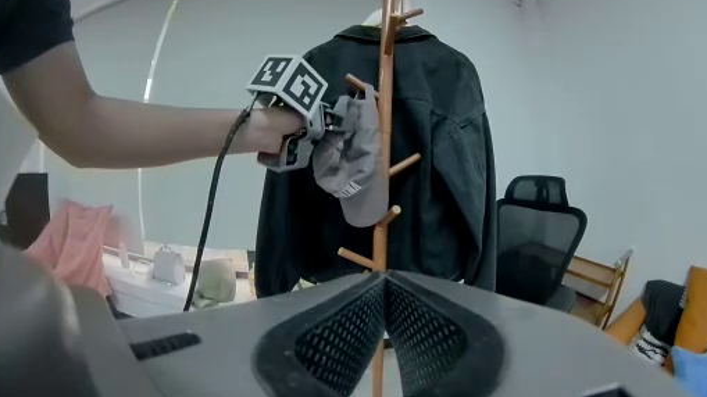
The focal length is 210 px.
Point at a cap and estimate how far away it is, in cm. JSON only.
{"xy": [347, 153], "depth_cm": 38.7}
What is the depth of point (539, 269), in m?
0.888
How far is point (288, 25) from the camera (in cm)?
116.8
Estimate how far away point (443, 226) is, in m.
0.480
